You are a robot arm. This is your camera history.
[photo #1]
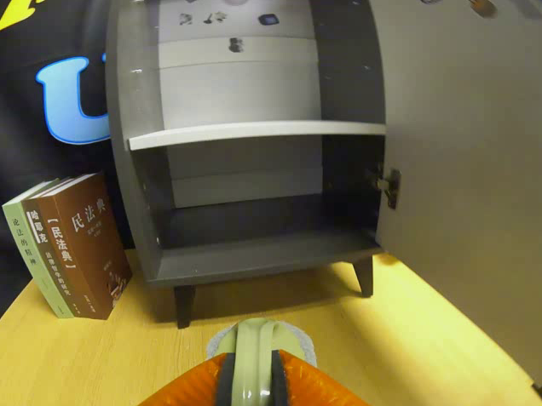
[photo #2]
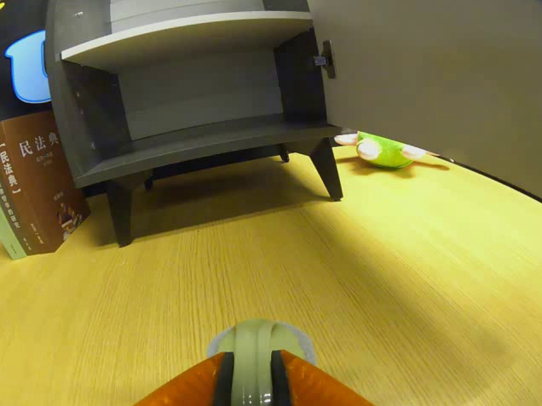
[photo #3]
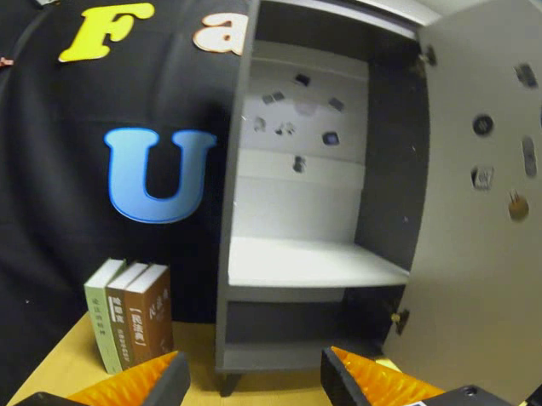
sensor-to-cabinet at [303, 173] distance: 70 cm
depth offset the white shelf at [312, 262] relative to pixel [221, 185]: -27 cm
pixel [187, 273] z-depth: 77 cm
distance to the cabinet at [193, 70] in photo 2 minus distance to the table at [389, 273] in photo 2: 24 cm
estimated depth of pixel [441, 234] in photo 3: 40 cm
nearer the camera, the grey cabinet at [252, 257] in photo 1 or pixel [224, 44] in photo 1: the grey cabinet at [252, 257] in photo 1
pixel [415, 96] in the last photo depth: 50 cm
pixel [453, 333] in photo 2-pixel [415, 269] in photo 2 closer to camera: pixel [453, 333] in photo 2
